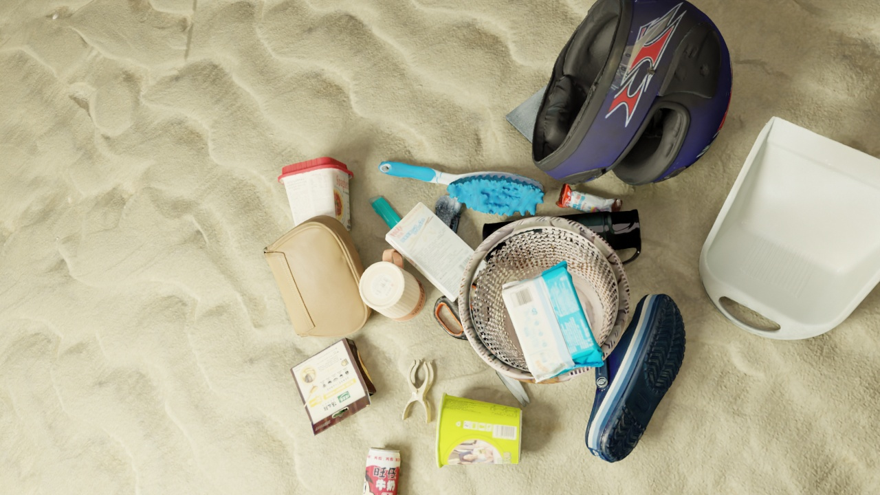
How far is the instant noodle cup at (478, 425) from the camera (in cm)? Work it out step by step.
Edges: (436, 429), (521, 429)
Physical span parallel to the image plane: about 12.7 cm
Span in the image = 521 - 436 = 85 px
Focal length: about 630 px
Depth = focal length * physical span / span in the image = 630 * 12.7 / 85 = 94.1 cm
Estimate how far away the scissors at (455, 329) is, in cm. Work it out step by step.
Edges: (438, 298), (523, 406)
Physical span parallel to the image plane: about 22.3 cm
Span in the image = sqrt((523 - 438)^2 + (406 - 298)^2) = 137 px
Depth = focal length * physical span / span in the image = 630 * 22.3 / 137 = 102.5 cm
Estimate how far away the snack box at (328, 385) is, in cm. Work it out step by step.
Edges: (302, 401), (364, 367)
Physical span parallel to the image plane: about 11.9 cm
Span in the image = sqrt((364 - 302)^2 + (401 - 367)^2) = 71 px
Depth = focal length * physical span / span in the image = 630 * 11.9 / 71 = 105.6 cm
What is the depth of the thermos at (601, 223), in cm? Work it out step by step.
Edges: (482, 239), (640, 230)
Physical span parallel to the image plane: about 25.2 cm
Span in the image = sqrt((640 - 482)^2 + (239 - 230)^2) = 158 px
Depth = focal length * physical span / span in the image = 630 * 25.2 / 158 = 100.5 cm
